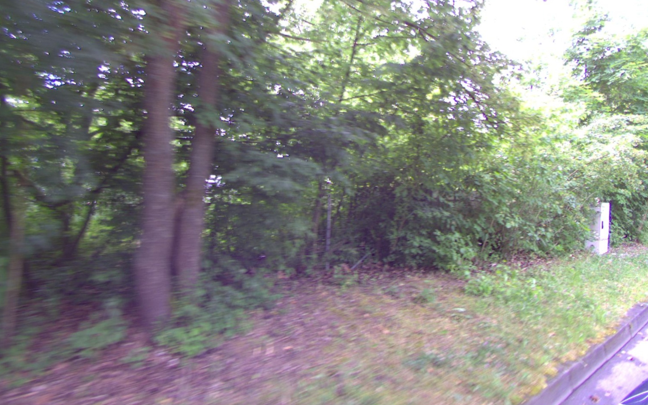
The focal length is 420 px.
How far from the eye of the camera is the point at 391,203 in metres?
7.47

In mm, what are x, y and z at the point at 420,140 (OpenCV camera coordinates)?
(1390, -869, 6313)

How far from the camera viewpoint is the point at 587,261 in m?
7.34

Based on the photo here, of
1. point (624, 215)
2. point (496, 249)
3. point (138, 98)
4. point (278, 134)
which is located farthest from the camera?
point (624, 215)

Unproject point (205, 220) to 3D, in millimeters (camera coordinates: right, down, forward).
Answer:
(-980, 142, 3451)

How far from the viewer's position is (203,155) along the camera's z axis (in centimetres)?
408

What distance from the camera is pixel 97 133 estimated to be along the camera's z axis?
262cm

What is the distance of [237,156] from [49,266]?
3838 millimetres

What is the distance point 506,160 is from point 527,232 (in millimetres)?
1423

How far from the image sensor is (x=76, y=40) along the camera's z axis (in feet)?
6.76

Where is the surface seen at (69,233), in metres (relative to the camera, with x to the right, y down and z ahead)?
(-2.65, 0.31, 4.23)

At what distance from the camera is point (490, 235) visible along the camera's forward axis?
306 inches

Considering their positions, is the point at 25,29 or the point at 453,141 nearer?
the point at 25,29

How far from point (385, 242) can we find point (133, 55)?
549 cm

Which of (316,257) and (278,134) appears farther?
(316,257)

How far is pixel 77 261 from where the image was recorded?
4078 mm

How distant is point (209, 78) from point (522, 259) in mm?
6412

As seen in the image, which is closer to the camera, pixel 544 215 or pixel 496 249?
pixel 496 249

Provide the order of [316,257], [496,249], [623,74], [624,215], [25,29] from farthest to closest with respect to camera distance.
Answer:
[624,215] → [623,74] → [496,249] → [316,257] → [25,29]

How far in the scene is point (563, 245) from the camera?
27.3 ft

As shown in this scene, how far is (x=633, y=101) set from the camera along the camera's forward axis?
11689 millimetres

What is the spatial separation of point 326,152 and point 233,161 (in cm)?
107

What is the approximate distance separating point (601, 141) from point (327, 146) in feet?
24.5
